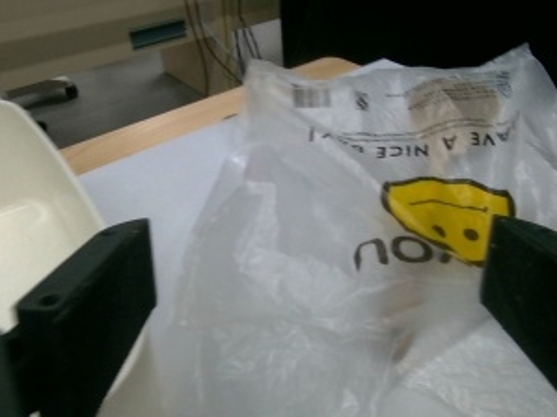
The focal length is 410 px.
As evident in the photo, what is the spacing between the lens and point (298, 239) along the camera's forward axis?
1.022 ft

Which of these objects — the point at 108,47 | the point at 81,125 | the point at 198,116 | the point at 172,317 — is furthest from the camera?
the point at 81,125

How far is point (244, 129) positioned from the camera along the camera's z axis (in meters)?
0.417

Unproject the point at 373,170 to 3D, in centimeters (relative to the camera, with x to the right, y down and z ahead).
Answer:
(8.3, -3.4, 35.7)

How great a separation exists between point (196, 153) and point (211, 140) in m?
0.028

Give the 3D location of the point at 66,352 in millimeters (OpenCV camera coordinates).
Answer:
(-34, 23, 63)

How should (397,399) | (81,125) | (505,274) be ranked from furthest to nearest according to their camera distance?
(81,125) → (397,399) → (505,274)

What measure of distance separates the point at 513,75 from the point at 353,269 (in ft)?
0.872

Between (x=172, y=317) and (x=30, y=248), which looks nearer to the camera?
(x=172, y=317)

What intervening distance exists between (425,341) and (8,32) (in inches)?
53.66

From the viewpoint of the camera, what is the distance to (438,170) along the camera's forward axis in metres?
0.347

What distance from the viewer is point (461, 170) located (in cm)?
34.3

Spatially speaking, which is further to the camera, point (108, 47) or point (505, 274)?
point (108, 47)

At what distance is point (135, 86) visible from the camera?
76.41 inches

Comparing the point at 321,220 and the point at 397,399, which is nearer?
the point at 397,399

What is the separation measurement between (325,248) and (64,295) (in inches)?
9.84

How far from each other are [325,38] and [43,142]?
4.080 ft

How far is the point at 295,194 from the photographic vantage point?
344 mm

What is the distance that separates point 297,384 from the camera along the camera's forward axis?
8.98 inches

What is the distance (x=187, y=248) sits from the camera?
1.006ft

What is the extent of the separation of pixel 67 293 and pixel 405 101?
1.277 ft

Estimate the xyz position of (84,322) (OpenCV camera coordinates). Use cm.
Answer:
(-3.3, 1.9, 6.8)

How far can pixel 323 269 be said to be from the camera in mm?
291
